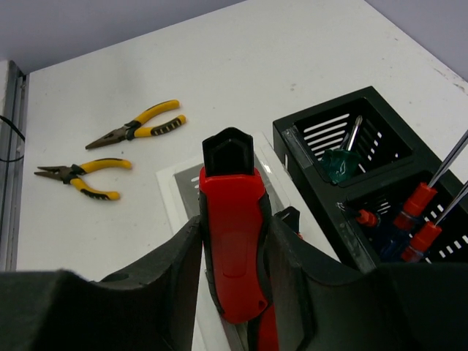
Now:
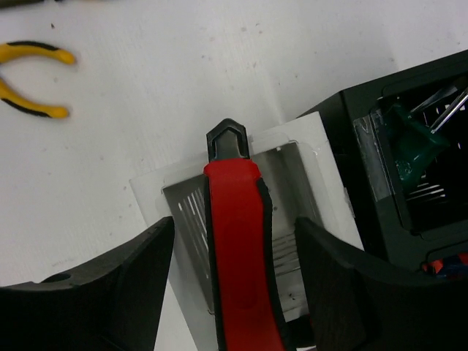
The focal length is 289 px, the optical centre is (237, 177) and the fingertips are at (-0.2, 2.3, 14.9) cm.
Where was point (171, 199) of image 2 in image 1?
[178, 181]
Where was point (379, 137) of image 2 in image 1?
[298, 137]
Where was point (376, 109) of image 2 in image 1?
[293, 125]
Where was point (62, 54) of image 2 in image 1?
[125, 162]
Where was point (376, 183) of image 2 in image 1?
[301, 159]
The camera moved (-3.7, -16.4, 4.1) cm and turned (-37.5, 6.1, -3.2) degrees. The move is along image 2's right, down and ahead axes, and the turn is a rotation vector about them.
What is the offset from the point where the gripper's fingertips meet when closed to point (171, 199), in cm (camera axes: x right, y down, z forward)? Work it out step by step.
Same point in image 1: (178, 181)
Lens distortion: small
Without the rotation = (178, 181) rotated by (37.5, -6.1, 3.2) degrees = (130, -48)
Shift in y = -48 − 199 = -247 px
Pixels from centre = -48 − 177 = -225 px
Depth = (focal length × move down − pixels from centre × move ahead) / shift = (289 × (-16.4) − (-225) × 4.1) / (-247) = (-4739.6 − (-922.5)) / (-247) = -3817.1 / (-247) = 15.5 cm
Right of the camera = (x − centre x) × depth / focal length = (171 − 237) × 15.5 / 289 = -3.5 cm
Down from the camera = (y − centre y) × depth / focal length = (199 − 177) × 15.5 / 289 = 1.2 cm
Offset = (right, down, depth) − fingertips = (-3.5, 1.2, 15.5) − (-0.2, 2.3, 14.9) = (-3.3, -1.1, 0.6) cm
Between the fingers? maybe
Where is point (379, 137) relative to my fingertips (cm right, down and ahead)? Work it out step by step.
Same point in image 1: (298, 137)
Lens distortion: small
Without the rotation = (298, 137) rotated by (37.5, -6.1, 3.2) degrees = (293, -107)
Shift in y = -107 − 137 = -244 px
Pixels from centre = -107 − 177 = -284 px
Depth = (focal length × move down − pixels from centre × move ahead) / shift = (289 × (-16.4) − (-284) × 4.1) / (-244) = (-4739.6 − (-1164.4)) / (-244) = -3575.2 / (-244) = 14.7 cm
Right of the camera = (x − centre x) × depth / focal length = (379 − 237) × 14.7 / 289 = 7.2 cm
Down from the camera = (y − centre y) × depth / focal length = (137 − 177) × 14.7 / 289 = -2.0 cm
Offset = (right, down, depth) − fingertips = (7.2, -2.0, 14.7) − (-0.2, 2.3, 14.9) = (7.4, -4.3, -0.2) cm
Between the fingers? no
